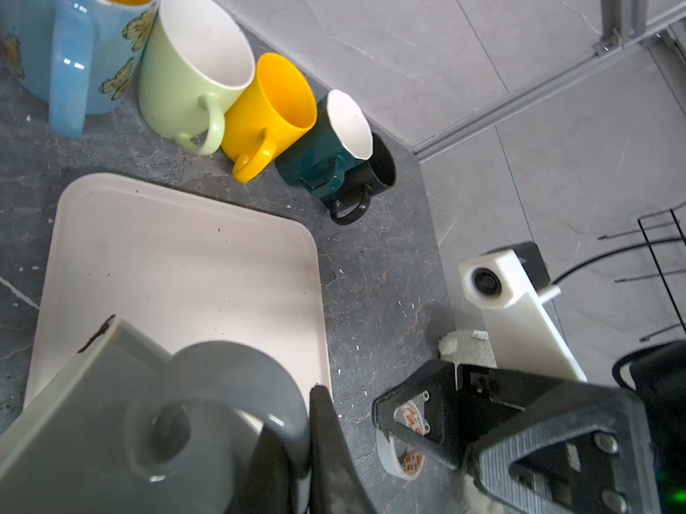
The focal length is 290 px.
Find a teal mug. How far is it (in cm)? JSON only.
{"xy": [332, 148], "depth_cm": 32.5}
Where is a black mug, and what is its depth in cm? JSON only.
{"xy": [372, 177], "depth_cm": 38.5}
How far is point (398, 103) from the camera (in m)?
0.660
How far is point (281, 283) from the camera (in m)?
0.347
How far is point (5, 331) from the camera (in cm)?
18.7
